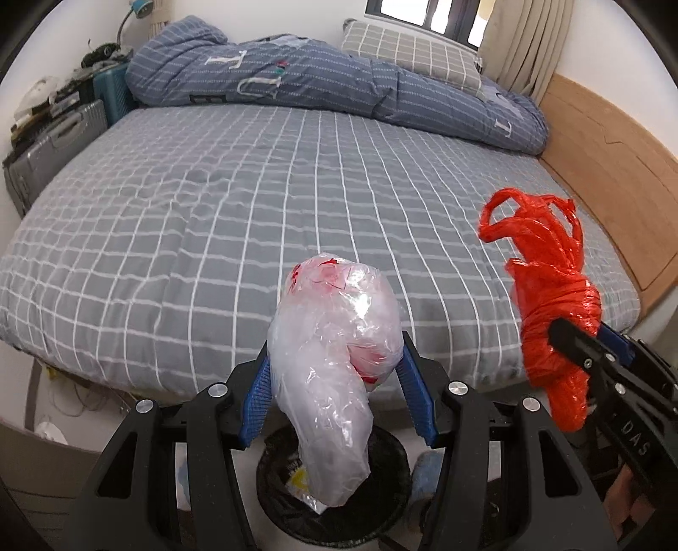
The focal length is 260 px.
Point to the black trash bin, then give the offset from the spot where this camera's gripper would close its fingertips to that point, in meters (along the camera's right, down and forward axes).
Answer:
(387, 482), offset (0.104, 0.380, 0.275)

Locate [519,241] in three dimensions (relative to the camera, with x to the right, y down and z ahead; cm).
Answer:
(13.4, -2.7, 15.7)

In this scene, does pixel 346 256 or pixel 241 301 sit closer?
pixel 241 301

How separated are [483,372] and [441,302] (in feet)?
0.39

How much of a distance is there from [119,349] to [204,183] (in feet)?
1.00

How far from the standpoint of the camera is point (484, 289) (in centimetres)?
33.9

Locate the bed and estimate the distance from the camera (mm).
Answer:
[296,204], 393 mm

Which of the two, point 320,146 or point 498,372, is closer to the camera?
point 498,372

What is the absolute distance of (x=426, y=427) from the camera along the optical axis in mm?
67

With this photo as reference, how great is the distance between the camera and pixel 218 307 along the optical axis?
0.25 meters

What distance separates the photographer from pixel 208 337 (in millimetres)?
239

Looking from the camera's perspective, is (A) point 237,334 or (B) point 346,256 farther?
(B) point 346,256

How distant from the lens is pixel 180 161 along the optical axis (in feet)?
1.43

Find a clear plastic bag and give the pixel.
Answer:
[334,356]

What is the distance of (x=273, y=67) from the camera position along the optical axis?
2.083 ft

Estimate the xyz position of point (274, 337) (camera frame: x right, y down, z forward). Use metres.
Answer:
(-0.023, 0.022, 0.094)

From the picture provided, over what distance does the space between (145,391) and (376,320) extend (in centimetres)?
31.6

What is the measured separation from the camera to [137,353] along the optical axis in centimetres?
22.1

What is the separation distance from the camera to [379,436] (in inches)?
17.14

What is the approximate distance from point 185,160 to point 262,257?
336 mm
